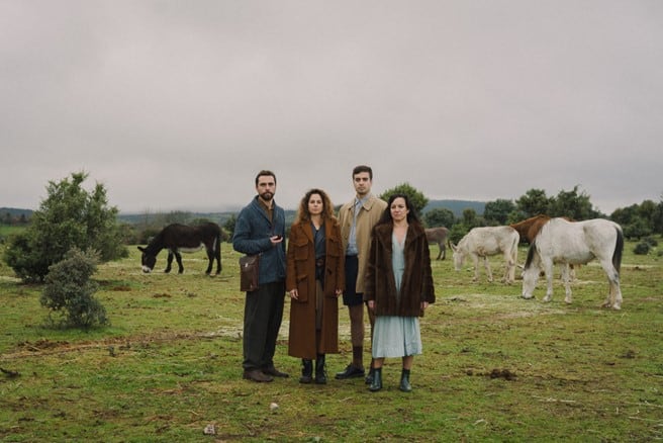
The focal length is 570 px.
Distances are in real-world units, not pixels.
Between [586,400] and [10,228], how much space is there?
61644 millimetres

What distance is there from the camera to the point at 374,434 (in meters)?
5.19

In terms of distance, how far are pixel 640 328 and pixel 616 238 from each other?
3.59 m

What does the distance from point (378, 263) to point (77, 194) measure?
14.9 meters

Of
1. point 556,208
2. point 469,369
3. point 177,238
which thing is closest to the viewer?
point 469,369

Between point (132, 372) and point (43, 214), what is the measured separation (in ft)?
42.5

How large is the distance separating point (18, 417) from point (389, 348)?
12.6 feet

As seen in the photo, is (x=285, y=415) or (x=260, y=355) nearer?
(x=285, y=415)

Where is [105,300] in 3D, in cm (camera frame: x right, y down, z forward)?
(-562, 197, 1423)

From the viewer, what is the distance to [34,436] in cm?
499

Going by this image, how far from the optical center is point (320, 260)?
276 inches

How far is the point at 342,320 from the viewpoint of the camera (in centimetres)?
1225

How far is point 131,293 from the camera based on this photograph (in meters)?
15.9

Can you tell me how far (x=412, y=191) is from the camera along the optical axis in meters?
63.1

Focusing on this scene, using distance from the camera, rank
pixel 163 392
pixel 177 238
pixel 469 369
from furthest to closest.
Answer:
pixel 177 238 → pixel 469 369 → pixel 163 392

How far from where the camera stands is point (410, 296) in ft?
21.4

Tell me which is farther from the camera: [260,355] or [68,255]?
[68,255]

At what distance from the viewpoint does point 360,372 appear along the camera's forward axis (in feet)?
24.3

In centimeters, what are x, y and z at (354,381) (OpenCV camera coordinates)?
(29, 201, 720)

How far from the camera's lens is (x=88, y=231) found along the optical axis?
19016mm

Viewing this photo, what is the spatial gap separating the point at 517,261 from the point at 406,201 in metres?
25.0

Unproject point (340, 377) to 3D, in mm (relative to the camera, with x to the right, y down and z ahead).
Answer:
(110, 1998, 7320)

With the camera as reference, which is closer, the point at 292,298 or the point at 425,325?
the point at 292,298
